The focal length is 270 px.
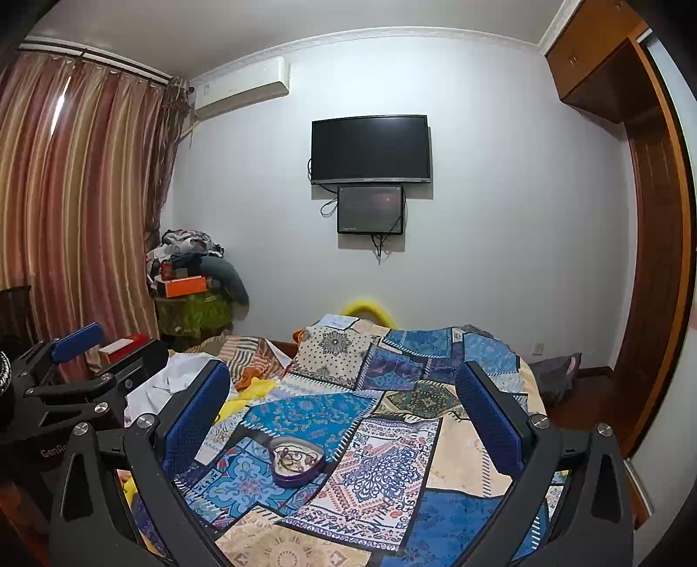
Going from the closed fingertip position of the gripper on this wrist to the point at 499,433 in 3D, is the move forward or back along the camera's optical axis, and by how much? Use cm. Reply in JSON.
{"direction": "back", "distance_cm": 6.3}

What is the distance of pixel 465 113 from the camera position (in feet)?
4.266

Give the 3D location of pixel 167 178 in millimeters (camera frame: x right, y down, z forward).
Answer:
(-1479, -941, 1822)

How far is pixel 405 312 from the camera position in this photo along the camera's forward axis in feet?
5.469

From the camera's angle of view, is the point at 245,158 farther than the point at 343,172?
Yes

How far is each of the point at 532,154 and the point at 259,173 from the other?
187.0 cm

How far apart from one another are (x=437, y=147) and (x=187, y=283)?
175.9 centimetres

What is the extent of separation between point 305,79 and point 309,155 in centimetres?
64.0

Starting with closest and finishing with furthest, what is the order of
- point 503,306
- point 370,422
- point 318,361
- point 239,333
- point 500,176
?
1. point 370,422
2. point 318,361
3. point 500,176
4. point 503,306
5. point 239,333

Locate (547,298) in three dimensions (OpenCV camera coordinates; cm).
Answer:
(137.1, 6.6, 138.6)

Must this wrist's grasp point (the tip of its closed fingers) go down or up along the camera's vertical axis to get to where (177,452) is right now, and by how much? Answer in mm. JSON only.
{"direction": "down", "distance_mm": 17}

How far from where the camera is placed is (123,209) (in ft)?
4.574

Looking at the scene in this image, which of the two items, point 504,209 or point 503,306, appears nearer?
point 504,209

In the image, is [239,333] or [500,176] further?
[239,333]

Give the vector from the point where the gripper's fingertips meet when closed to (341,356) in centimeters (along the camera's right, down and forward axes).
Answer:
(0.4, 17.8, 69.9)

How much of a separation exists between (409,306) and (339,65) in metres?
1.759

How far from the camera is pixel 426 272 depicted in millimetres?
1583

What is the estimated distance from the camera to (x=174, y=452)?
6.3 centimetres

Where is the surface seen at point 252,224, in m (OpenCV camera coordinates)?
(-0.620, -0.454, 1.820)

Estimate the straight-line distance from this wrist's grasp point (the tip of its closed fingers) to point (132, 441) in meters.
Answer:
0.100

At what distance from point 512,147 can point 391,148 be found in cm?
80.5

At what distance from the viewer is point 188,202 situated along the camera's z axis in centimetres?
193.7

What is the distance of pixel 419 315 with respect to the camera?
1.648 metres

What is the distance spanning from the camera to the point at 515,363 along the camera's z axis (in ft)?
2.417

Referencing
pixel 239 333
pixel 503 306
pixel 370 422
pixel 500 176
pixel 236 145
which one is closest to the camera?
pixel 370 422

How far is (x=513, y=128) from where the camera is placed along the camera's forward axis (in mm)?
1231

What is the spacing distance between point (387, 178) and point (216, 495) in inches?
62.31
